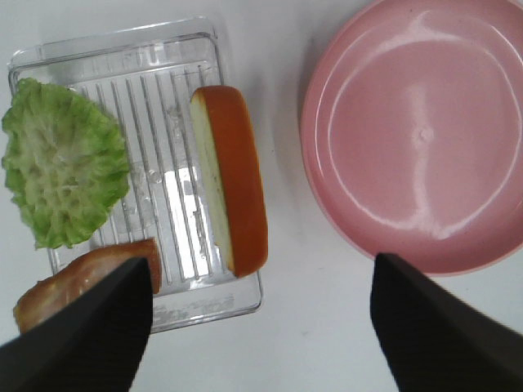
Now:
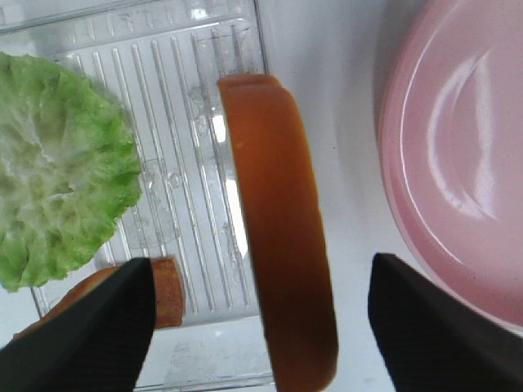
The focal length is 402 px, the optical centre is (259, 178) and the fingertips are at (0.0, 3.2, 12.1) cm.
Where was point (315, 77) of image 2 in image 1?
[257, 101]
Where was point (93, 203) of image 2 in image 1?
[92, 195]
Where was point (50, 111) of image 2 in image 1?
[63, 124]
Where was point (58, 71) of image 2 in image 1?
[71, 95]
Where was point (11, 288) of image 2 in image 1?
[41, 241]
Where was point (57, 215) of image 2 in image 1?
[66, 200]
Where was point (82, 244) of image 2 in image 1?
[82, 226]
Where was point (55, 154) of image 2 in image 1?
[66, 156]
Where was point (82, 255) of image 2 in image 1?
[83, 234]
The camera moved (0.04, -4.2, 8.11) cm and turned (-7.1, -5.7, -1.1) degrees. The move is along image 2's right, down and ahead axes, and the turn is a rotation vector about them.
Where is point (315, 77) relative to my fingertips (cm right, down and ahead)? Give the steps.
Match in image 1: (257, 101)
Lens distortion: small
Without the rotation = (257, 101) rotated by (7.1, 5.7, 1.1) degrees = (300, 48)
Disparity in y = 48 − 77 = -29 px
Pixels from centre = 48 − 178 = -130 px
Depth = (focal length × move down − pixels from centre × move ahead) ÷ disparity = (402 × (-4.2) − (-130) × 8.11) ÷ (-29) = (-1688.4 − (-1054.3)) ÷ (-29) = -634.1 ÷ (-29) = 21.9 cm
Right of the camera = (x − centre x) × depth ÷ focal length = (315 − 259) × 21.9 ÷ 402 = 3.1 cm
Down from the camera = (y − centre y) × depth ÷ focal length = (77 − 178) × 21.9 ÷ 402 = -5.5 cm
Offset = (right, down, depth) − fingertips = (3.1, -5.5, 21.9) − (0.0, 3.2, 12.1) = (3.1, -8.7, 9.8) cm
Would closing now pinch that exact spot? no
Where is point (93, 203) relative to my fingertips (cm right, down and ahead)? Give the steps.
Match in image 1: (92, 195)
Lens distortion: small
Without the rotation = (92, 195) rotated by (7.1, 5.7, 1.1) degrees = (137, 143)
Disparity in y = 143 − 203 = -60 px
Pixels from centre = 143 − 178 = -35 px
Depth = (focal length × move down − pixels from centre × move ahead) ÷ disparity = (402 × (-4.2) − (-35) × 8.11) ÷ (-60) = (-1688.4 − (-283.85)) ÷ (-60) = -1404.55 ÷ (-60) = 23.4 cm
Right of the camera = (x − centre x) × depth ÷ focal length = (93 − 259) × 23.4 ÷ 402 = -9.7 cm
Down from the camera = (y − centre y) × depth ÷ focal length = (203 − 178) × 23.4 ÷ 402 = 1.5 cm
Offset = (right, down, depth) − fingertips = (-9.7, 1.5, 23.4) − (0.0, 3.2, 12.1) = (-9.7, -1.7, 11.3) cm
Would closing now pinch that exact spot? no
